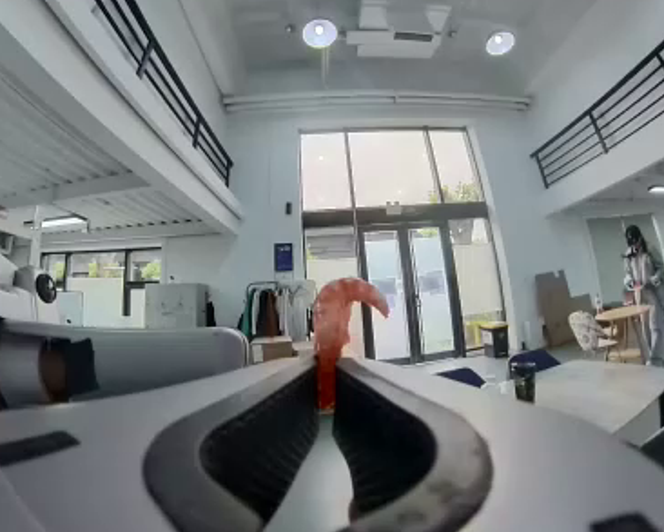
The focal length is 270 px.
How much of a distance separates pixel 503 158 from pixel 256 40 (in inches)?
202.61

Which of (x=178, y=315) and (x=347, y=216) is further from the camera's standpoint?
(x=347, y=216)

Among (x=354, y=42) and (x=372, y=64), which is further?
(x=372, y=64)

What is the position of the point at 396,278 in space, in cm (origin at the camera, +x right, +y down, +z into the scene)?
(107.9, 22.4, 456.1)

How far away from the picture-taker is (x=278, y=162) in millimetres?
4510

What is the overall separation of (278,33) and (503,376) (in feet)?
20.64

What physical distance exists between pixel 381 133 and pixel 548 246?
12.745 ft

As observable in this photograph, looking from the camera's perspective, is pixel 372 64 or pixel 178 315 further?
pixel 372 64

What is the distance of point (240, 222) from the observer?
4343 mm

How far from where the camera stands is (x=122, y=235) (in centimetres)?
419.2

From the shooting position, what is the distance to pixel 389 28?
325.2 centimetres

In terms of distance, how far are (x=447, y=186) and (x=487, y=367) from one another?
3244mm

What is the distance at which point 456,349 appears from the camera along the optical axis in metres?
4.44

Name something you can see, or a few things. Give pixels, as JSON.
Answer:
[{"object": "shrimp", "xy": [340, 324]}]

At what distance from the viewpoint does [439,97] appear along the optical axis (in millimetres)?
4360

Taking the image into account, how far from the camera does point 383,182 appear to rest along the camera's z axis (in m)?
4.79

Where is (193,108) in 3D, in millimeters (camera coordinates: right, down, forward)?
(-1748, -1926, 2855)

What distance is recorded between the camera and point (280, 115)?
15.201ft
